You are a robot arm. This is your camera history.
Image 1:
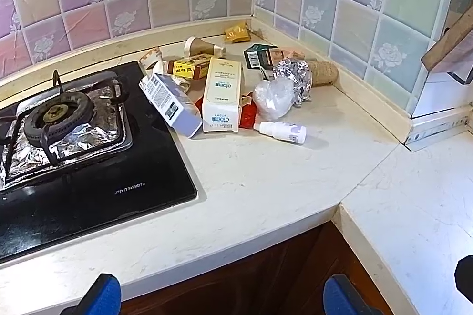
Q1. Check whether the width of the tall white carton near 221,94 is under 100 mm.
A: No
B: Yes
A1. B

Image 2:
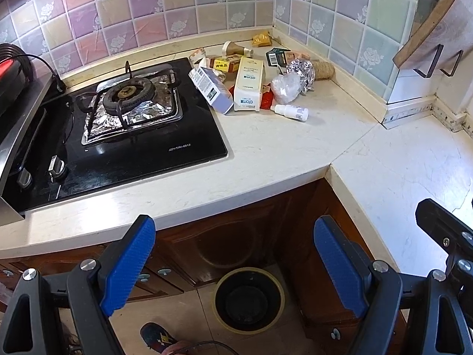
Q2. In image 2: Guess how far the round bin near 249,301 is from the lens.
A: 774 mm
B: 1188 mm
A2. A

